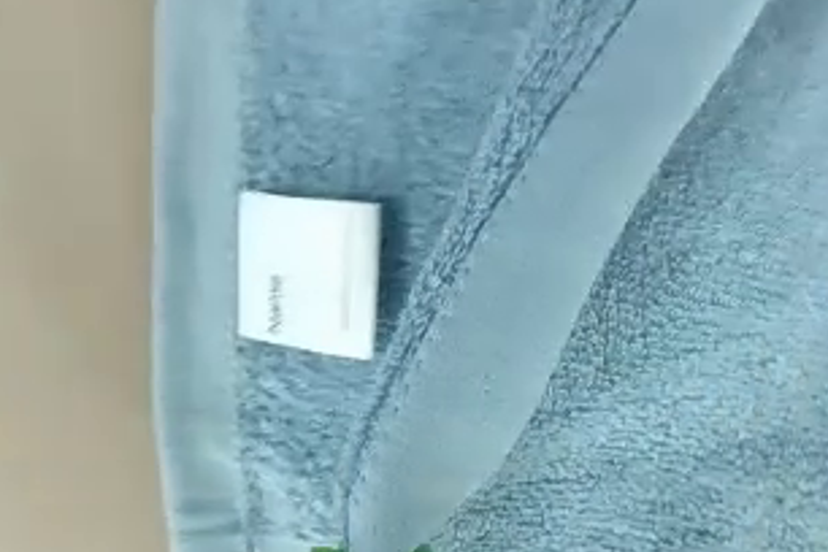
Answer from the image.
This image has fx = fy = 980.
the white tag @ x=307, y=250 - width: 3 cm.
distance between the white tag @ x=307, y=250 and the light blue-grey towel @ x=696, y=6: 9 cm.
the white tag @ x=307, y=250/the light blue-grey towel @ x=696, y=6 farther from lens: The white tag.
